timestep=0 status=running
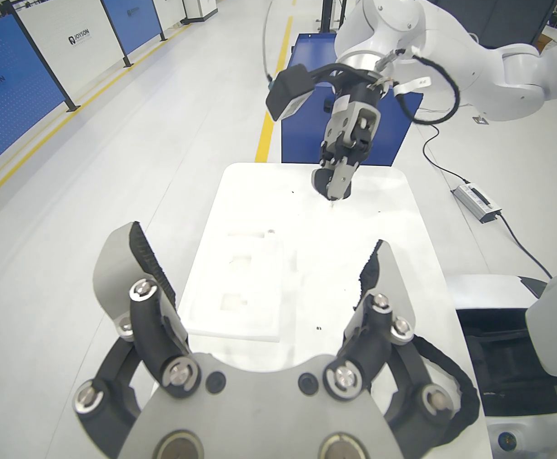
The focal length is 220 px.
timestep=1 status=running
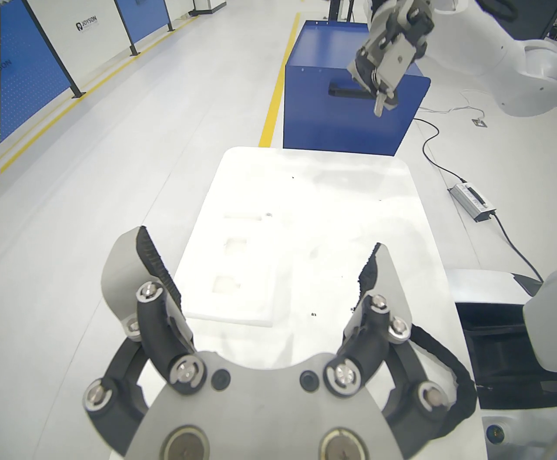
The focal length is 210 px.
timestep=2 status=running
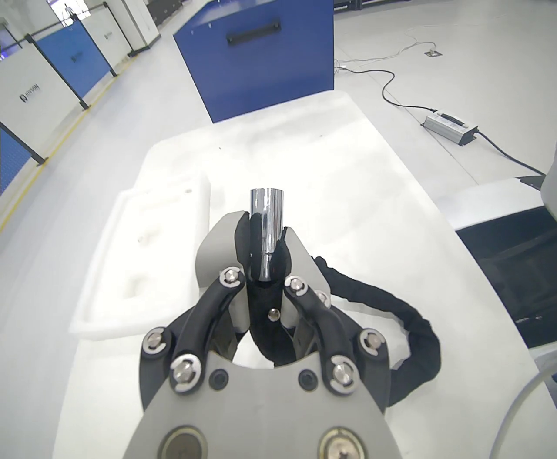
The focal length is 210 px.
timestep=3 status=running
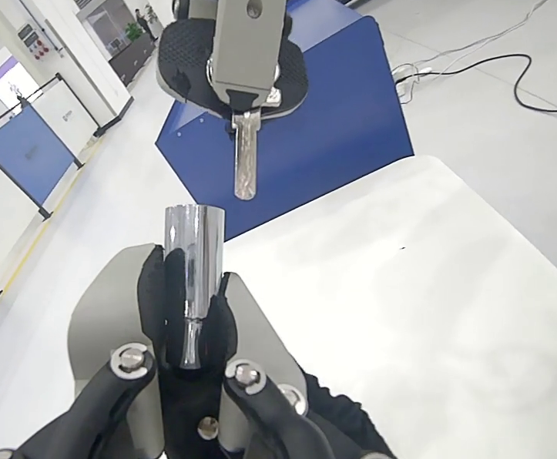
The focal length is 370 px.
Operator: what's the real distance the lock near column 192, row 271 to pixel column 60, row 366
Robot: about 80.0 inches
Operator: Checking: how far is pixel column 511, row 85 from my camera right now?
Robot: about 72.4 inches
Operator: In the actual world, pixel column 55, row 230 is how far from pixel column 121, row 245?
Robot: about 66.5 inches
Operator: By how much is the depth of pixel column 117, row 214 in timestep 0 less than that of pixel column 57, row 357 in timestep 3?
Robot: 13.2 inches
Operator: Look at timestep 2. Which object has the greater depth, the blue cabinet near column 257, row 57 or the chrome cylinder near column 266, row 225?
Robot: the blue cabinet
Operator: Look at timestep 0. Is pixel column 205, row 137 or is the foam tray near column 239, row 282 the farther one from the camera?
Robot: pixel column 205, row 137
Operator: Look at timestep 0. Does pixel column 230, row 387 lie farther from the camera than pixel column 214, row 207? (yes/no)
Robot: no
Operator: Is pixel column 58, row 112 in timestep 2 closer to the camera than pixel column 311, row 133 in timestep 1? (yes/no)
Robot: no
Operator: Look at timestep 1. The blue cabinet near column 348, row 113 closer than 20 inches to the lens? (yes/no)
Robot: no
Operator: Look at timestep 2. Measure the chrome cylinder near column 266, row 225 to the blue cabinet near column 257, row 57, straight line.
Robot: about 25.4 inches
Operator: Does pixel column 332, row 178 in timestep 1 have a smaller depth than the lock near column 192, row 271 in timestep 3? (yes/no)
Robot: no
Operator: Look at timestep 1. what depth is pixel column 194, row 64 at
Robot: about 108.7 inches
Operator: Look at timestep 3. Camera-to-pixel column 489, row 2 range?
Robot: about 103.3 inches
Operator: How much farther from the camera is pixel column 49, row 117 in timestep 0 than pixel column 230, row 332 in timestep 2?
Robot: 85.6 inches
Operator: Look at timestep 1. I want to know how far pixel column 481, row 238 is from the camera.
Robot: about 45.3 inches
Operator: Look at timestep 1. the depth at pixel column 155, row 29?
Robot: about 139.6 inches
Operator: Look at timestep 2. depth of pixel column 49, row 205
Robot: about 72.0 inches
